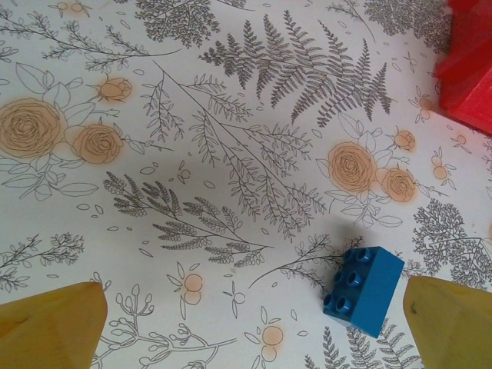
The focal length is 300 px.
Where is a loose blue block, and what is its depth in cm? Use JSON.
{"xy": [364, 291], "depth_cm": 16.8}
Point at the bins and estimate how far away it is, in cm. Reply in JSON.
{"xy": [469, 69], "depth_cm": 23.1}
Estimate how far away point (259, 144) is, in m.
0.211
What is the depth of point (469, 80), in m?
0.225
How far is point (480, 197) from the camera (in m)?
0.245
